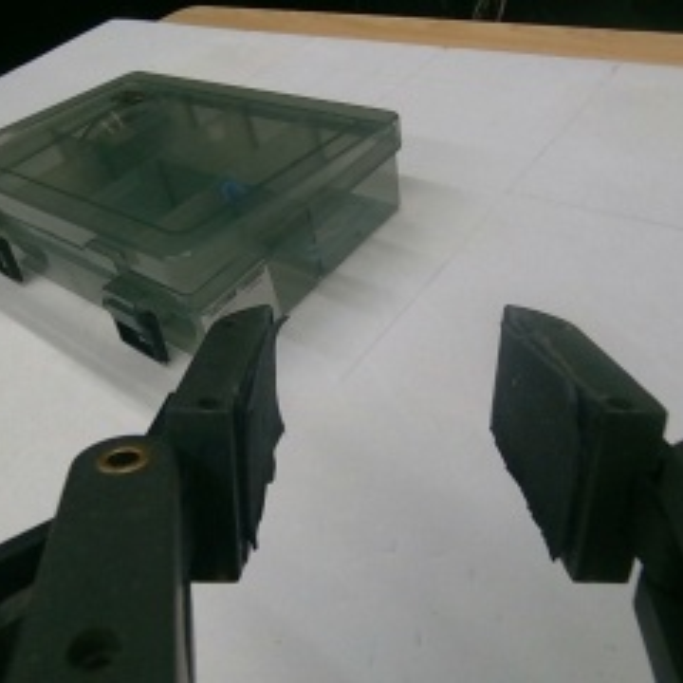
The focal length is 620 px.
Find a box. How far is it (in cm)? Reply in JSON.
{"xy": [214, 237], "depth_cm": 21.3}
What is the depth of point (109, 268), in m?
0.24
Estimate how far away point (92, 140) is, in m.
0.32
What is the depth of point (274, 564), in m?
0.18
